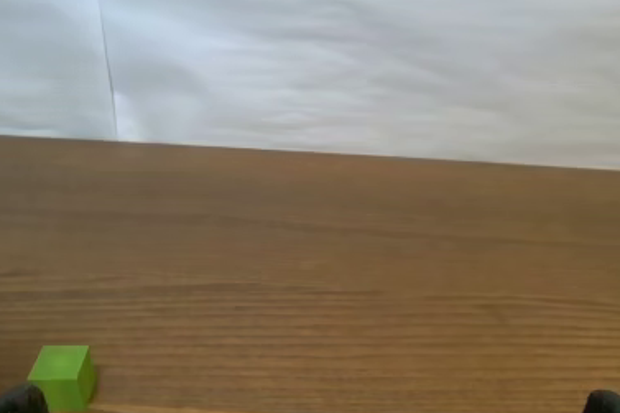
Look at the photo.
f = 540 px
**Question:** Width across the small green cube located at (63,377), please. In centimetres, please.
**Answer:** About 3.6 cm across.

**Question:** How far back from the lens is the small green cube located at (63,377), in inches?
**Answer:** Close to 11.3 in.

